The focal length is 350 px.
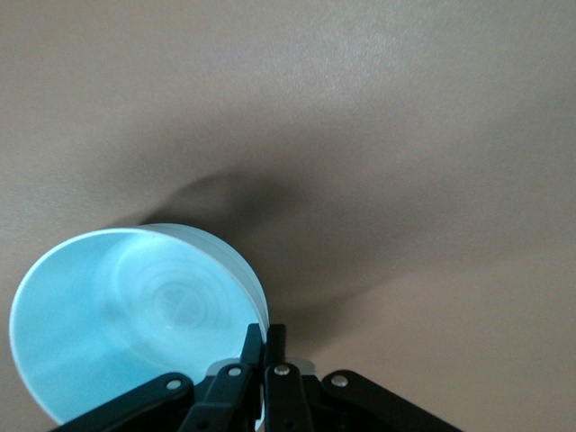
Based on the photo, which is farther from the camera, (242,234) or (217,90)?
(242,234)

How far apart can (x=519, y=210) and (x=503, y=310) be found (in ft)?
0.196

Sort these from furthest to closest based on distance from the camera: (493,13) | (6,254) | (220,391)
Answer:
(6,254) → (493,13) → (220,391)

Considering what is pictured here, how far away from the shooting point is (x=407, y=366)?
208 mm

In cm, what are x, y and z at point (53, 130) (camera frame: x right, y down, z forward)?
(-11.7, -4.3, 17.1)

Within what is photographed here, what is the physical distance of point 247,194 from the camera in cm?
17.9

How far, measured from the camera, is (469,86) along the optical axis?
0.162 meters

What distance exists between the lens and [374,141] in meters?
0.170

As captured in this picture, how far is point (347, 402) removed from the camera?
0.100 metres

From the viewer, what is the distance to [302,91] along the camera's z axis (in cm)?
16.4

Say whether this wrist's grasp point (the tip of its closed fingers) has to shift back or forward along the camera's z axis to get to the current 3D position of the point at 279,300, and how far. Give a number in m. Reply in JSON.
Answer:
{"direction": "forward", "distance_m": 0.032}

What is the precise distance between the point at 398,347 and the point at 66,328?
0.581 feet

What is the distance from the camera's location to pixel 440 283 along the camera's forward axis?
192mm

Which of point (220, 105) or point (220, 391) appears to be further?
point (220, 105)

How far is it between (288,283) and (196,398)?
0.089 meters

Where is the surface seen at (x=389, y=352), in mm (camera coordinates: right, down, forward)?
(59, 80, 205)

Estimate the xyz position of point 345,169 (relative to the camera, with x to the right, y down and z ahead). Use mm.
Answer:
(27, -24, 174)

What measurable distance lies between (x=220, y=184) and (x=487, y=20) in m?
0.144

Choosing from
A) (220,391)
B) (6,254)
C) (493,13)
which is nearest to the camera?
(220,391)

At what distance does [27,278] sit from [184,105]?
0.330 feet

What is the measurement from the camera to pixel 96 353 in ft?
0.585

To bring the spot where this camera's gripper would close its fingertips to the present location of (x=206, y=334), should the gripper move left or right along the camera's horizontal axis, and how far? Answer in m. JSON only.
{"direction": "left", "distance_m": 0.037}

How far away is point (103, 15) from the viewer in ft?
0.511

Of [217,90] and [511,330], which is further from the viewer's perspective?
[511,330]

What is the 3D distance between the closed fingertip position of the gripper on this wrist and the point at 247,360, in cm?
3.7

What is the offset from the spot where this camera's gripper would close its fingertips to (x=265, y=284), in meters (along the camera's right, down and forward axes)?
(-0.003, -0.022, 0.030)

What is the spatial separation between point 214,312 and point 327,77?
13.6 cm
